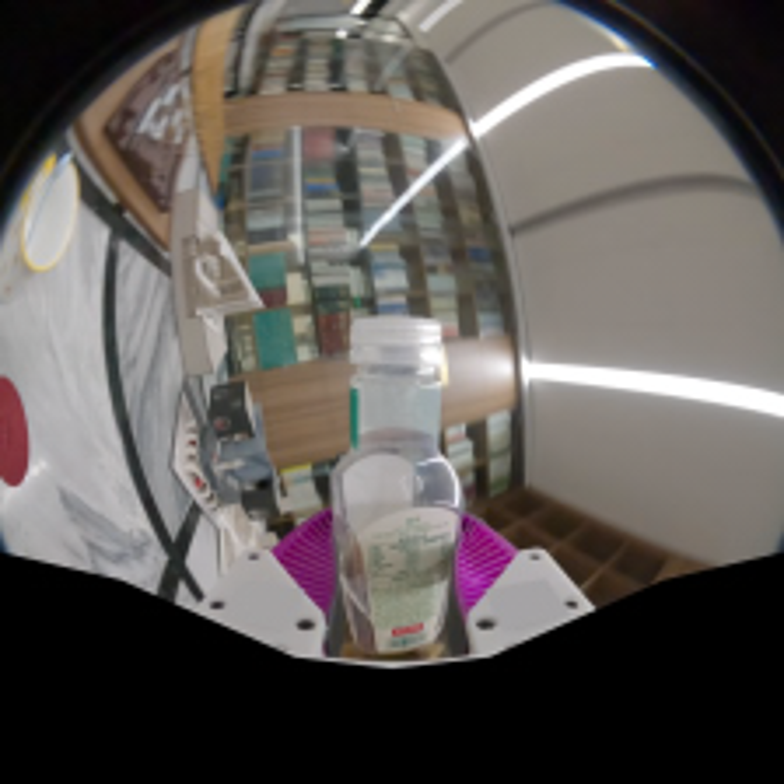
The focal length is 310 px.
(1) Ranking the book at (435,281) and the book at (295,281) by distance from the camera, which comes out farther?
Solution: The book at (435,281) is deeper.
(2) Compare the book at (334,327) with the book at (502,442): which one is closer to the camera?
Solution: Pretty sure it's the book at (334,327).
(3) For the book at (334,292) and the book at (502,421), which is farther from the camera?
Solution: I'd go with the book at (502,421).
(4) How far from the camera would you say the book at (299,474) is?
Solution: That's 91 in.
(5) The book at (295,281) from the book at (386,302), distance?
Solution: It's about 30 in.
